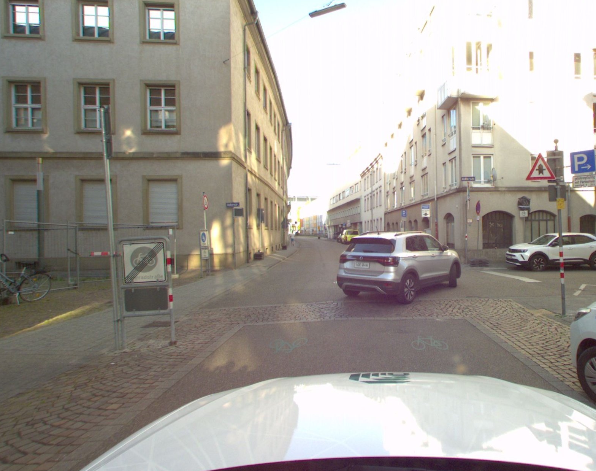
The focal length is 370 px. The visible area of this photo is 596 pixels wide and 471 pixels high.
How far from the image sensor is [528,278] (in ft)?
35.5

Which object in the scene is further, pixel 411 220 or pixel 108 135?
pixel 411 220

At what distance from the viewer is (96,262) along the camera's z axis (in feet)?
60.5

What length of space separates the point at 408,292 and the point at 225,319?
148 inches

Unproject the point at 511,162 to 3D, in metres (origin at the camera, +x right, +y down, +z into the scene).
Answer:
(10.43, -3.56, 16.29)

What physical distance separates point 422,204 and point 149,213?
15731mm

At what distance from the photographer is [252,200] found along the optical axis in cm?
2205

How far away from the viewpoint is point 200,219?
17902 millimetres

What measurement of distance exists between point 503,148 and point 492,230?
4018mm

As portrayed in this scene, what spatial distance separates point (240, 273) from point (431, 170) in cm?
1286

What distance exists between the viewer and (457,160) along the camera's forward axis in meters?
17.0

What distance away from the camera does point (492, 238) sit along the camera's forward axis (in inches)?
800

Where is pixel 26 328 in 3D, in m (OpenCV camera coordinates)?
(-4.61, 1.60, 7.62)

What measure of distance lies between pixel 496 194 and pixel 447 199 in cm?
264

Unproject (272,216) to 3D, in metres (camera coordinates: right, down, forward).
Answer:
(-1.75, -1.53, 30.62)

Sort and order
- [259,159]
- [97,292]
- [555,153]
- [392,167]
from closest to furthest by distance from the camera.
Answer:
[97,292], [555,153], [259,159], [392,167]

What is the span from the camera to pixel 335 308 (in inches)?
303

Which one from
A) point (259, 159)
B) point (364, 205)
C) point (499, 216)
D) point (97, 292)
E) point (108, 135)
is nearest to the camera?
point (108, 135)

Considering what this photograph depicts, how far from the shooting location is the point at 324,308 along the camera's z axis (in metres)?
7.81

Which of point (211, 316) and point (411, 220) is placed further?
point (411, 220)

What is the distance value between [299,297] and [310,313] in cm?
187

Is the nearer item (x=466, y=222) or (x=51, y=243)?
(x=466, y=222)

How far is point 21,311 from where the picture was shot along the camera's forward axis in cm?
942
